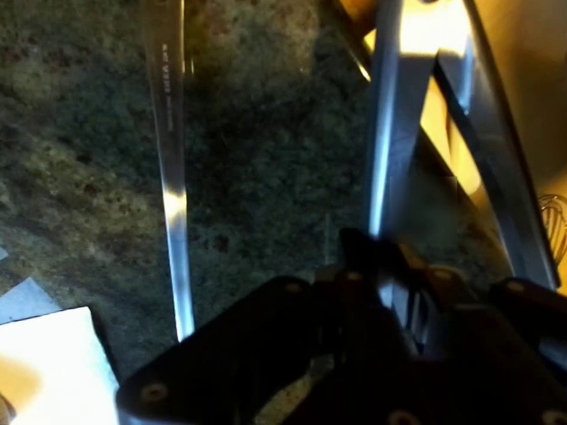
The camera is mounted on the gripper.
### Give the depth of the flat metal utensil at (x=174, y=177) relative to the camera. Answer in m. Tell me briefly.
Roughly 0.233 m.

### In three-dimensional space, how far apart are the flat metal utensil at (x=174, y=177) and the spot at (x=245, y=121) in m? Tell me briefly.
Roughly 0.048 m.

### What distance separates the spot at (x=245, y=121) from the camera in m? Answer in a sentence.
It's 0.229 m away.

### Distance of the spot at (x=5, y=316) from the lens in m? Answer in a sentence.
It's about 0.257 m away.

### Tell me if the spot at (x=26, y=28) is farther away than the spot at (x=6, y=325).
No

### How far away does the spot at (x=133, y=180) sit from the point where this was shot in m? Tell me briefly.
0.237 m.

### What depth does the camera see the spot at (x=445, y=191) at in m? Answer in a sentence.
The spot at (x=445, y=191) sits about 0.239 m away.

### How much distance separates the camera from the spot at (x=255, y=137) in m? Tell me briefly.
0.231 m from the camera.

